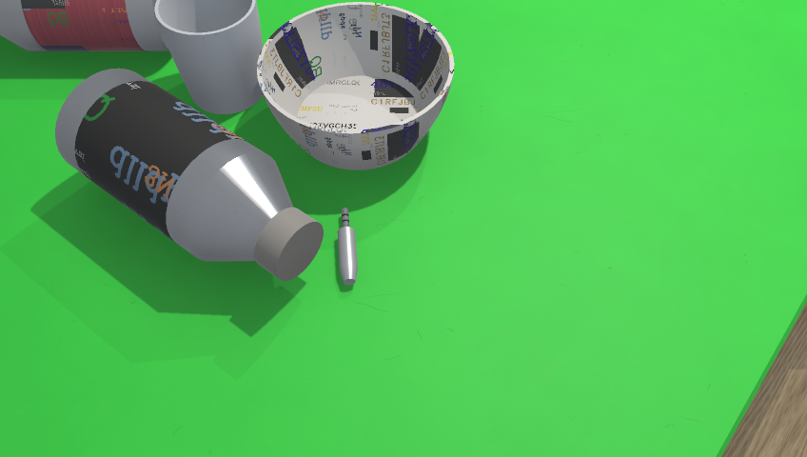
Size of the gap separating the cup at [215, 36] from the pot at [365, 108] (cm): 0.7 cm
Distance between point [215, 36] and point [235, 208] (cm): 10.4 cm
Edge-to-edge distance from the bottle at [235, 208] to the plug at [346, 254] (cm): 1.4 cm
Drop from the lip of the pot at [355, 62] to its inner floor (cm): 4.0 cm
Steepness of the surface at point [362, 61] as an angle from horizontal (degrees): 65 degrees
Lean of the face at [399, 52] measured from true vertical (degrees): 21 degrees
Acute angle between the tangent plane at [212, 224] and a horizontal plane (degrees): 58 degrees
